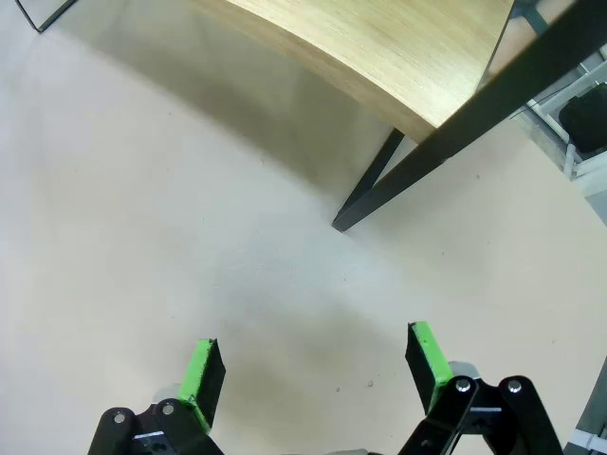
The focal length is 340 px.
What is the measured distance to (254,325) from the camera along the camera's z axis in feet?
0.787

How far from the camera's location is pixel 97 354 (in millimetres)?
219

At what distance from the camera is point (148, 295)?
0.764ft

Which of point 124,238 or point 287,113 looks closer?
point 124,238

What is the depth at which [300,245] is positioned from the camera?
0.254 meters

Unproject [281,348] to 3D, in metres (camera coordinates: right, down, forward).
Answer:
(-0.017, 0.083, 0.239)

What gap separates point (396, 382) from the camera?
24.6cm

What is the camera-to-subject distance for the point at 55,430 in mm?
199

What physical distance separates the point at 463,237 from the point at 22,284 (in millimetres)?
383

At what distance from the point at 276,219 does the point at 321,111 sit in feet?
0.332

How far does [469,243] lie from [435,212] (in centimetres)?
4.1

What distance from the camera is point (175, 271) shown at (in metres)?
0.238

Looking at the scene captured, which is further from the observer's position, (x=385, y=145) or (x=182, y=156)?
(x=385, y=145)

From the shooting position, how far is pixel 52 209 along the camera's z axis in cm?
23.1

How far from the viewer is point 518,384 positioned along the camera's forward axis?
8.2 centimetres

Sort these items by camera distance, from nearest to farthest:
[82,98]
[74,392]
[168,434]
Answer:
[168,434] → [74,392] → [82,98]

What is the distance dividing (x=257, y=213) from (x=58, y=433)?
10.28 inches

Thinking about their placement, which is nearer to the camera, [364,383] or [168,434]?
[168,434]

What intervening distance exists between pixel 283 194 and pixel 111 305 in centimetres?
15.8

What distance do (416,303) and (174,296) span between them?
186 mm

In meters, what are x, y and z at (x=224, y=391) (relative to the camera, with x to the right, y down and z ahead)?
(-0.059, 0.116, 0.228)

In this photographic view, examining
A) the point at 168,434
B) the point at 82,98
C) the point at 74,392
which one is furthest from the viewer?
the point at 82,98

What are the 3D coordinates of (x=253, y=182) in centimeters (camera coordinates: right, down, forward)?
(-3.9, -4.0, 25.7)
